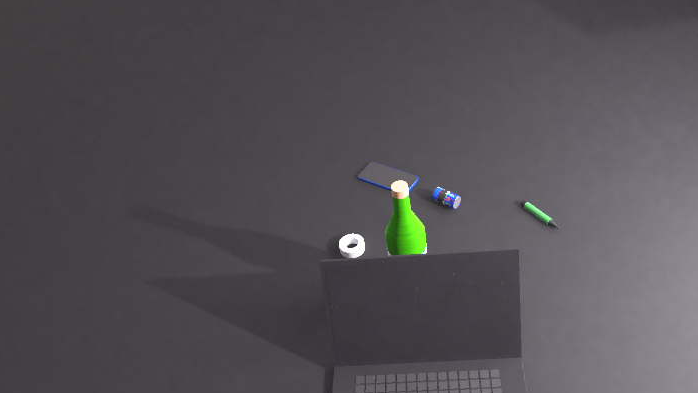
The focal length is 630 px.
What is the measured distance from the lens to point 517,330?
113.2 centimetres

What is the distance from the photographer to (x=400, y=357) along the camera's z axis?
1.173 metres

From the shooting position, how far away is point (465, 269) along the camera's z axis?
3.635 ft

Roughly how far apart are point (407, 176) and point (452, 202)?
6.37 inches

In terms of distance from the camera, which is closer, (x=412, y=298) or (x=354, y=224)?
(x=412, y=298)

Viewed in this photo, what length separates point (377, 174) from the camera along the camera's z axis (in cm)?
159.0

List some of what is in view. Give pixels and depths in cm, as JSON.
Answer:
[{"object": "battery", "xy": [446, 197], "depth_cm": 146.2}, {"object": "laptop", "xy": [427, 359], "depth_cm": 116.9}, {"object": "phone", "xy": [385, 176], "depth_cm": 158.0}]

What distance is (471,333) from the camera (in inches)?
45.00

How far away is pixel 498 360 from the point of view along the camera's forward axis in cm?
115.0

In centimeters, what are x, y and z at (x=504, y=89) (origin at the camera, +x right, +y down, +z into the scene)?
(44.5, -30.6, 179.5)

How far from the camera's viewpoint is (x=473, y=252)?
3.601 feet

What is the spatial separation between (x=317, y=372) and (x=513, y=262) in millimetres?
426

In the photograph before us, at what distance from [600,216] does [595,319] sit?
286mm

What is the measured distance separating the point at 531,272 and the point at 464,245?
0.159 metres

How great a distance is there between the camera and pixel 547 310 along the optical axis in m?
1.228

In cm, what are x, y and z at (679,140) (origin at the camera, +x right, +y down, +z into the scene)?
(81.9, -13.9, 153.4)
